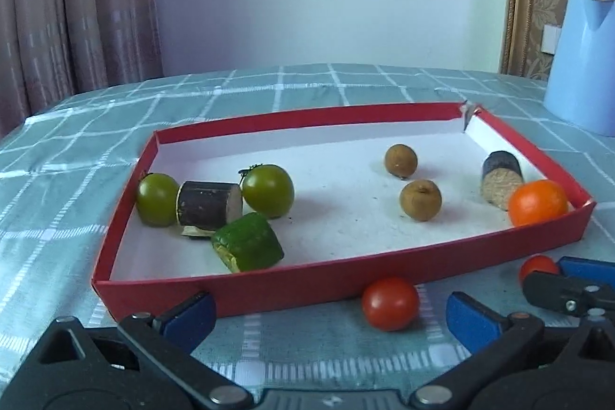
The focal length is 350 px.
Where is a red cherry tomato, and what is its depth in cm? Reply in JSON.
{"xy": [389, 301], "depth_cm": 15.6}
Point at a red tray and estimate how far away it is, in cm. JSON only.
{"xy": [347, 235], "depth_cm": 22.1}
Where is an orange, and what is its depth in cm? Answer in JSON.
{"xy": [539, 201], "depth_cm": 19.8}
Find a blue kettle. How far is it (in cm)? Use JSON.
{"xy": [591, 69], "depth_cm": 39.5}
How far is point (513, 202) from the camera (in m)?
0.213
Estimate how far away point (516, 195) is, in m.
0.211
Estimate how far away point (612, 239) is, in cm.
21.7
